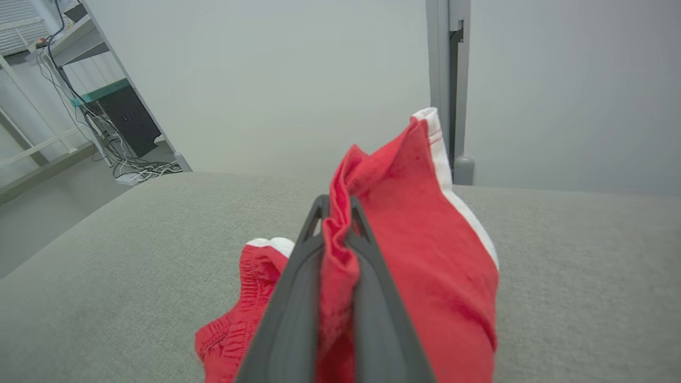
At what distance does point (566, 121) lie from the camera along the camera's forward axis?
1.470 ft

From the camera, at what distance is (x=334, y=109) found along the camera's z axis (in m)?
0.636

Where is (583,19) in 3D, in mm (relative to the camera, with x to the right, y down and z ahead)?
(360, -248, 361)

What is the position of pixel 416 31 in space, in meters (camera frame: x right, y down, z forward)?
(0.141, -0.283, 0.467)

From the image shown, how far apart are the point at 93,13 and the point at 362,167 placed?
3.817 feet

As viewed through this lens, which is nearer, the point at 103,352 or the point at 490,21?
the point at 103,352

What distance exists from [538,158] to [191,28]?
2.860 ft

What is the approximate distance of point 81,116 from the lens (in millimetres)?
1547

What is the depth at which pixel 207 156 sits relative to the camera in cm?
100.6

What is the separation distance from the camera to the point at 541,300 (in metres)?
0.180

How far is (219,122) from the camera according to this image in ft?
2.779

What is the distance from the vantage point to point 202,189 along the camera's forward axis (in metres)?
0.465

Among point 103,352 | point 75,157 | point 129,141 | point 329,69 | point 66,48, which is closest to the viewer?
point 103,352

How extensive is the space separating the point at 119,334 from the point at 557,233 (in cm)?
41.0

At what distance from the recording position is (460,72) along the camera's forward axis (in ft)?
1.569

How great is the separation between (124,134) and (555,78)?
2.073m

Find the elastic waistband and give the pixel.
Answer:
[249, 286]
